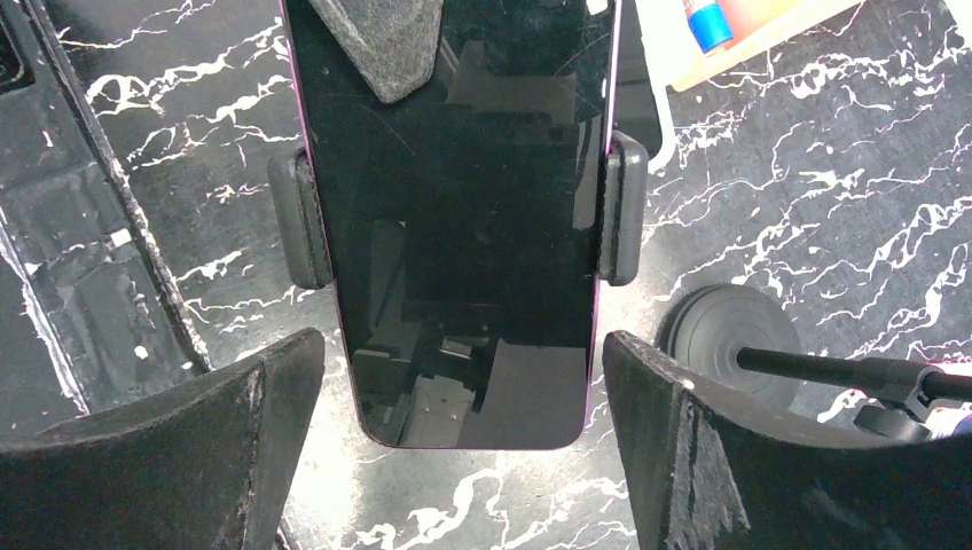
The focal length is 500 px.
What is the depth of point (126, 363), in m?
0.310
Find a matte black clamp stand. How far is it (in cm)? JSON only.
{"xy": [626, 166], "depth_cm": 11.4}
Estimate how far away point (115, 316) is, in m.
0.312
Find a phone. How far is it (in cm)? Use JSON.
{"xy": [460, 169], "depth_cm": 11.6}
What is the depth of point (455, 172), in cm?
11.7
